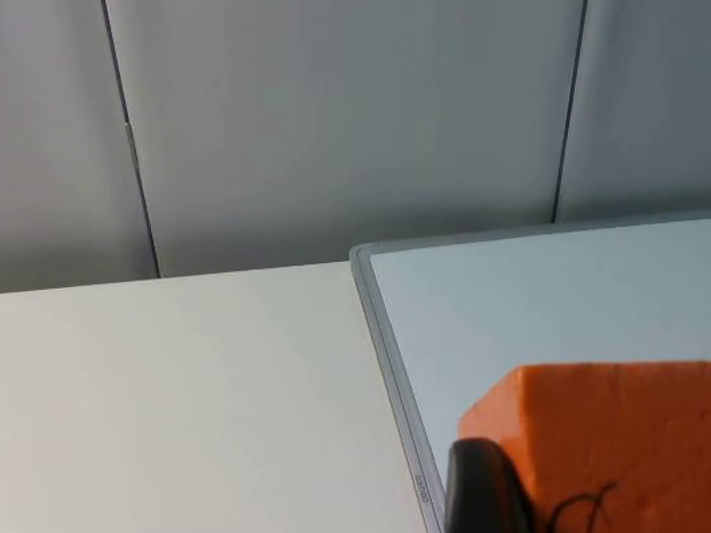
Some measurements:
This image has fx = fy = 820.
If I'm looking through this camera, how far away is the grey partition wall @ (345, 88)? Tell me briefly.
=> That's 73.3 centimeters.
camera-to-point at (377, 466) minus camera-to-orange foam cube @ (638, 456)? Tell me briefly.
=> The point at (377, 466) sits 46.4 centimeters further back.
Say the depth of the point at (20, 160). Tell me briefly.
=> About 74.2 centimeters from the camera.
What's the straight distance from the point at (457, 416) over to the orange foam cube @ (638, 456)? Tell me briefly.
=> It's about 50.1 centimeters.
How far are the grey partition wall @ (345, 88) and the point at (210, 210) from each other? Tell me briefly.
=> About 17.9 centimeters.
